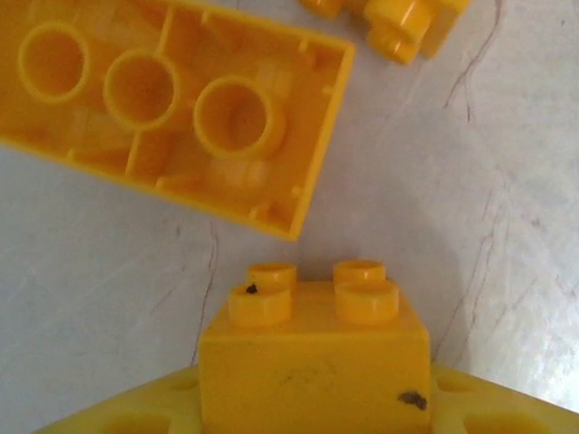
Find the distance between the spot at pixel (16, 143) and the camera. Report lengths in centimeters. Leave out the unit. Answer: 8.2
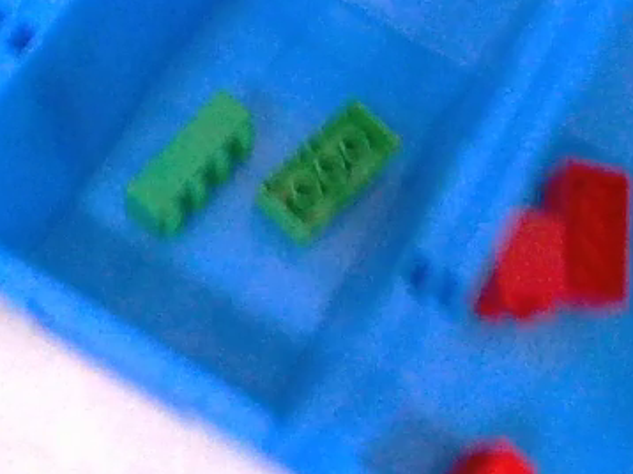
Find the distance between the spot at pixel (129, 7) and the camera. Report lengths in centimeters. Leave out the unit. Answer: 26.2
